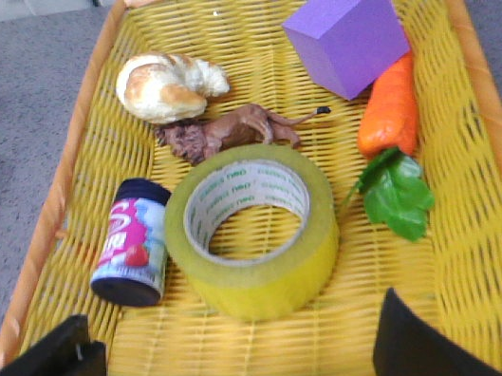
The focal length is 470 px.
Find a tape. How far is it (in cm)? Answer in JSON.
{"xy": [266, 287], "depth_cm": 26.9}
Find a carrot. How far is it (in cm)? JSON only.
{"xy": [388, 123], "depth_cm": 32.4}
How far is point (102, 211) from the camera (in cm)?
35.6
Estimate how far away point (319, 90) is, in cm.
40.7
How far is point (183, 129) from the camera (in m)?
0.376
